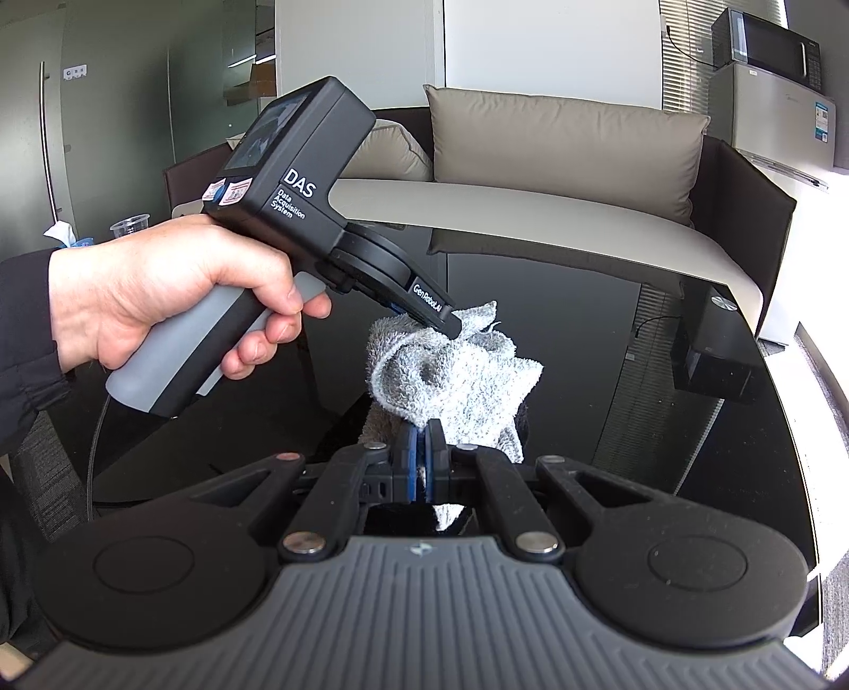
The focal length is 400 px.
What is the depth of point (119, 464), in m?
0.207
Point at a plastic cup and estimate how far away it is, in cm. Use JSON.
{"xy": [133, 224], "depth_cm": 48.4}
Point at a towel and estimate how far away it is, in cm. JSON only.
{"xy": [470, 381], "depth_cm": 18.3}
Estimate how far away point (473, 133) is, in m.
1.201
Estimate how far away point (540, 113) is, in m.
1.079
